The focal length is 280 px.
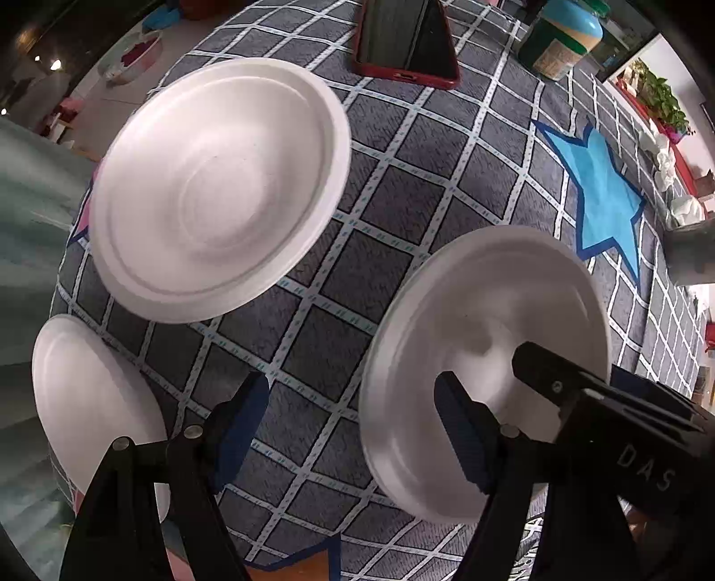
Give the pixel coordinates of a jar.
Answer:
(561, 38)

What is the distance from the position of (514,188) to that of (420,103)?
10.0 centimetres

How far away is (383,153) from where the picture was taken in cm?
16.9

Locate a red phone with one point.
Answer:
(405, 41)

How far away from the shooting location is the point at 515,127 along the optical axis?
17.9 cm

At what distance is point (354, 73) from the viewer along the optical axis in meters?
0.172

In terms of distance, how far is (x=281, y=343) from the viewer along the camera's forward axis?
162 millimetres

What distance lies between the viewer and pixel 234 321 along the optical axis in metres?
0.160

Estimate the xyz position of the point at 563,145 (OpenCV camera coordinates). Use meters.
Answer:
(0.214, -0.157, 0.184)

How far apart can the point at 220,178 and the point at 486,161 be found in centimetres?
19.5

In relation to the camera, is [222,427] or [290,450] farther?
[290,450]

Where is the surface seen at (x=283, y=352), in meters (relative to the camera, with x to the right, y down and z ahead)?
(-0.040, 0.031, 0.162)

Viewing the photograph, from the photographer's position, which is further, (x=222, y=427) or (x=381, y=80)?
(x=381, y=80)

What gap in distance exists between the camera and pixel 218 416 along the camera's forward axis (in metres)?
0.078

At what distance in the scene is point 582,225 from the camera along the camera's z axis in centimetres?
18.2

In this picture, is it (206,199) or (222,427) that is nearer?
(222,427)

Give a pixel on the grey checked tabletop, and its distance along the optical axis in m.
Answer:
(403,210), 0.169 m

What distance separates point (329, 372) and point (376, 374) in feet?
0.186

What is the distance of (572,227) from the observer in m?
0.180

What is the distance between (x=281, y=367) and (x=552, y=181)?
0.869 feet
